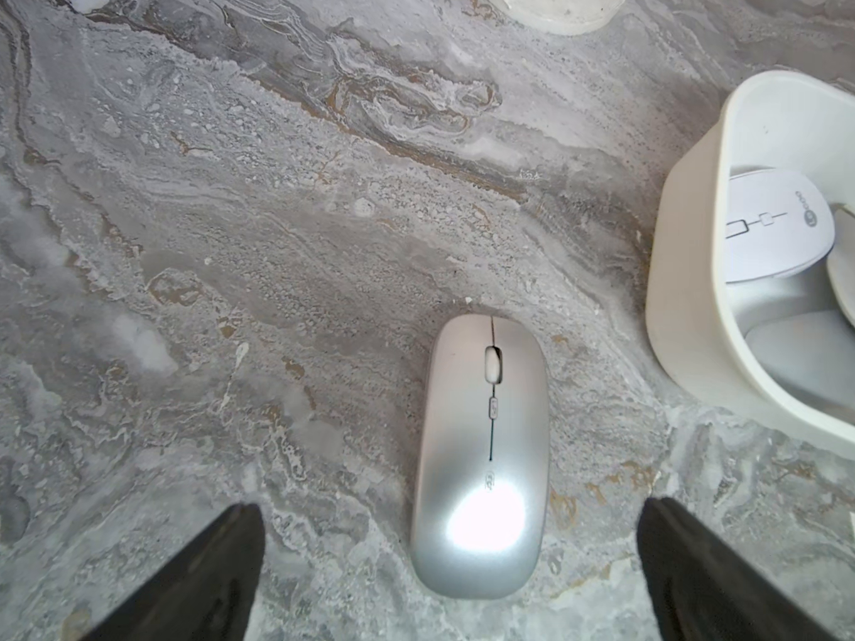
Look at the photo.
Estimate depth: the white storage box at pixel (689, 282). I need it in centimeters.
18.8cm
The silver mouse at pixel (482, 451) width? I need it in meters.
0.054m
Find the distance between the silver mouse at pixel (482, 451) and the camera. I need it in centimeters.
16.9cm
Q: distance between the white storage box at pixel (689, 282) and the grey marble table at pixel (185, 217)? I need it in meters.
0.233m
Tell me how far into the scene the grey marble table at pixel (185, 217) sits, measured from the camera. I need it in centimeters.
19.9cm
